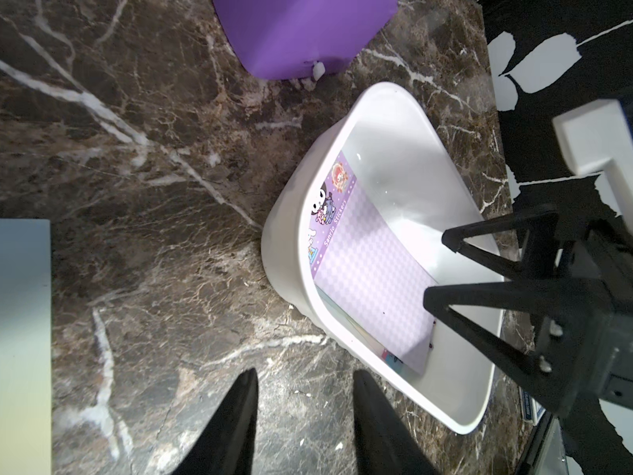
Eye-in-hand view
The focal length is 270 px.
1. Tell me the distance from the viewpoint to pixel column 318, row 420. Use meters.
0.209
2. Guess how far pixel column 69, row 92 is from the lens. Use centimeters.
12.2
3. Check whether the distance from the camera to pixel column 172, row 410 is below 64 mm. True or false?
false
